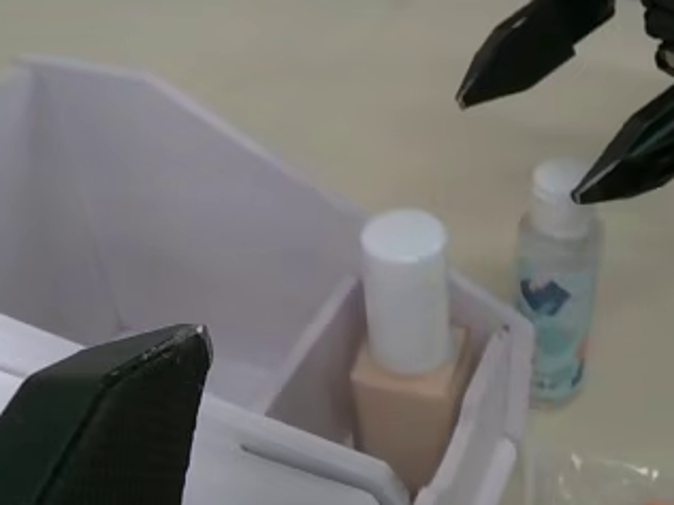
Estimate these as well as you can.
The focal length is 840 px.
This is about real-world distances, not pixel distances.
<question>Let me check the distance from pixel column 11, row 154 to pixel column 470, row 305. Tell me briefly.</question>
<answer>Around 0.164 meters, point to point.</answer>
<question>how far away is pixel column 521, row 444 from pixel column 551, row 167
Tell me briefly.</question>
<answer>Looks like 0.112 meters.</answer>
<question>Judging from the image, how far is pixel column 564, row 467 from pixel column 327, row 408? Tell me briefly.</question>
<answer>About 0.103 meters apart.</answer>
<question>Find the depth of pixel column 551, row 167. Tell me briefly.</question>
<answer>0.284 meters, roughly.</answer>
<question>How far is pixel column 327, row 408 from me, looking through this camera? Tell me briefly.</question>
<answer>0.276 meters, roughly.</answer>
<question>Which of pixel column 521, row 444 and pixel column 470, row 305 is the camera farther from? Tell me briefly.</question>
<answer>Looks like pixel column 521, row 444.</answer>
<question>Check whether the distance from the camera to pixel column 564, row 467 exceeds 0.1 meters.</question>
<answer>Yep</answer>
